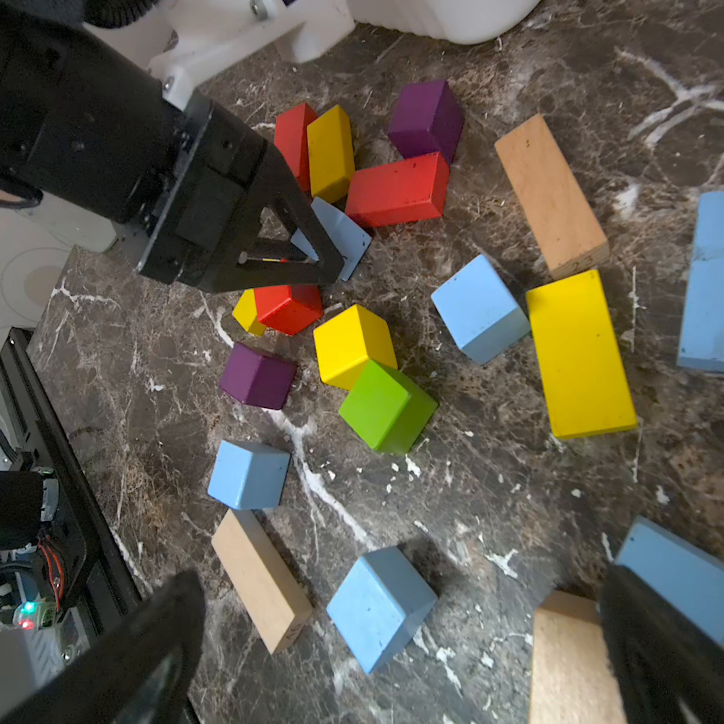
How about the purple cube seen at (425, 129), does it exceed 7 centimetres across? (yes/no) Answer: No.
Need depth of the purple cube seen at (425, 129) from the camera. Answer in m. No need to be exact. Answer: Approximately 0.21 metres.
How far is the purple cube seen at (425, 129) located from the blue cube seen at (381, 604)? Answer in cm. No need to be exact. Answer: Approximately 21 centimetres.
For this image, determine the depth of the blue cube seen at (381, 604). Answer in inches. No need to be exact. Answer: Approximately 7 inches.
